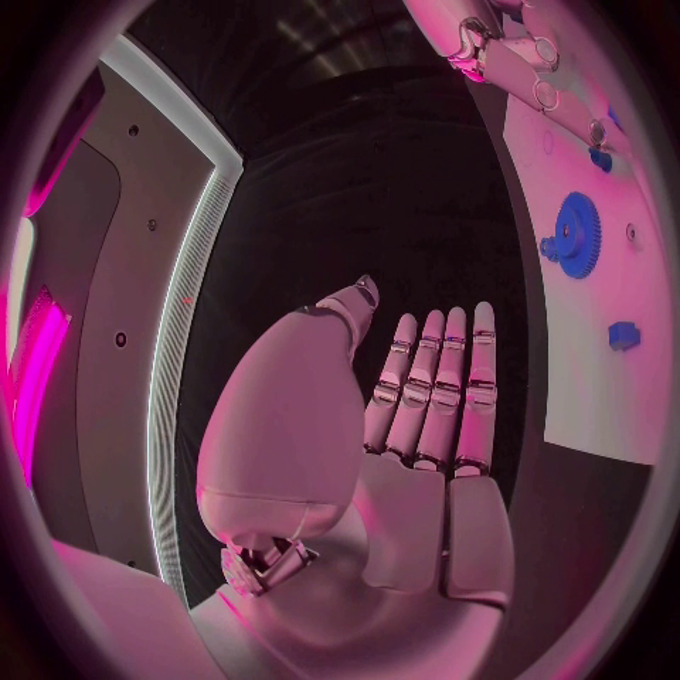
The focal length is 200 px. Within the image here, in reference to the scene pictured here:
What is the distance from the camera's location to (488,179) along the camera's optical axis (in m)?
0.530

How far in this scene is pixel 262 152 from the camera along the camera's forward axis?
1.226 m

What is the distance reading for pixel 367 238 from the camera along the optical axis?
26.59 inches

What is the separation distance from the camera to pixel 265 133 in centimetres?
112.2

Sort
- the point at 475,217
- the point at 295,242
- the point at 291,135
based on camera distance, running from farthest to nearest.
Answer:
1. the point at 291,135
2. the point at 295,242
3. the point at 475,217

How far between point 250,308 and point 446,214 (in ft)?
2.948

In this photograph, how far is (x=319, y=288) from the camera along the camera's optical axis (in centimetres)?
70.9

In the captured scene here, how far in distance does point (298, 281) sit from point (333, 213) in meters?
0.290

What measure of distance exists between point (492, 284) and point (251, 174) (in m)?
1.669

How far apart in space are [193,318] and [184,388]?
390 mm

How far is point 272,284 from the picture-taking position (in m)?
0.818

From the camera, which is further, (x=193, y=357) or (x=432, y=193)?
(x=193, y=357)

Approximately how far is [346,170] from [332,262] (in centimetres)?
44.1

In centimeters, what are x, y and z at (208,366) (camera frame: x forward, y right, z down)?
(90.7, -74.1, 11.6)

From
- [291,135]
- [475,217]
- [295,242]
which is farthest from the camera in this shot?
[291,135]

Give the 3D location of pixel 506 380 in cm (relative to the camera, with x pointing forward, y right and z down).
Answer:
(40.5, 45.0, 8.9)

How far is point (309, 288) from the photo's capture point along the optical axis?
0.730 meters

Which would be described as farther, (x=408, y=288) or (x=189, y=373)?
(x=189, y=373)

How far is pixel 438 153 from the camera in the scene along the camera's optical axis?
2.080ft

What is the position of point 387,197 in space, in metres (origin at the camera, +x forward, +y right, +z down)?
(0.681, 0.182, -0.462)

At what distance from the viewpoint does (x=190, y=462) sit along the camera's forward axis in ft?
2.776

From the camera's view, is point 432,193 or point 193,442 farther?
point 193,442

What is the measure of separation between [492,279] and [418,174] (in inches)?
18.18
